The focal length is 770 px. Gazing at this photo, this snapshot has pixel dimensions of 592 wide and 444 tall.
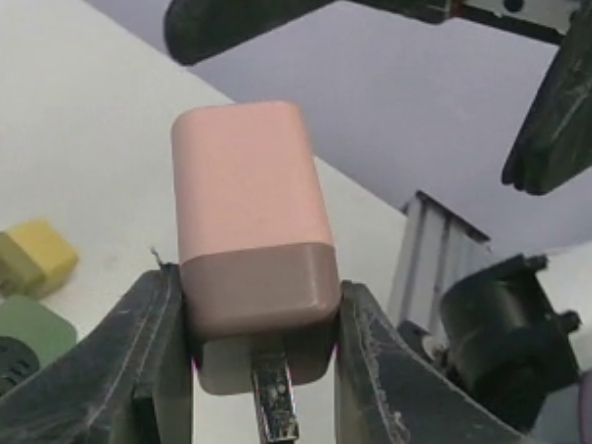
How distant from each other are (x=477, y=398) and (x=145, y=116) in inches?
14.19

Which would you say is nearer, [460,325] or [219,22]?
[219,22]

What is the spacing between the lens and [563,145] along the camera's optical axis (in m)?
0.141

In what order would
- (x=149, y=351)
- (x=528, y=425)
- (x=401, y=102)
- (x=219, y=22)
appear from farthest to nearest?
(x=401, y=102), (x=528, y=425), (x=219, y=22), (x=149, y=351)

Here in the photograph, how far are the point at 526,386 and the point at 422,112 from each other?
1.173ft

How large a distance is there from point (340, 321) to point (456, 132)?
2.149 feet

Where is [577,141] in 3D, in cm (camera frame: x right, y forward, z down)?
(5.4, 14.6, -1.5)

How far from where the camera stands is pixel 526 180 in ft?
0.464

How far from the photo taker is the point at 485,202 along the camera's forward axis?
0.794 metres

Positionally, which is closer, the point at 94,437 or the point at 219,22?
the point at 94,437

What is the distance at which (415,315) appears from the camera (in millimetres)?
660

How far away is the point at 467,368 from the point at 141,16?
1.575 feet

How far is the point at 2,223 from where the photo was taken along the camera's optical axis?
487mm

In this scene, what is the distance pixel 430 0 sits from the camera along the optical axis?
222 millimetres

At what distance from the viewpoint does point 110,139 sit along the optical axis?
0.605 m

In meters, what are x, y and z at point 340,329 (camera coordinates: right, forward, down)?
(0.007, 0.126, 0.017)

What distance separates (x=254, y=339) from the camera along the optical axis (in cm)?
11.2

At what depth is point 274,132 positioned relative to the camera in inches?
5.60

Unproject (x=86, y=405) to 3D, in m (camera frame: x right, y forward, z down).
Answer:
(-0.022, 0.081, 0.019)

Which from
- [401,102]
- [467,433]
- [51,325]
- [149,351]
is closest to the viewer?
[467,433]

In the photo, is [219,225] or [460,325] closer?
[219,225]

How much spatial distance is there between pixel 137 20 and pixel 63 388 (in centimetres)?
71.4

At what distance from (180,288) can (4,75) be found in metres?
0.520
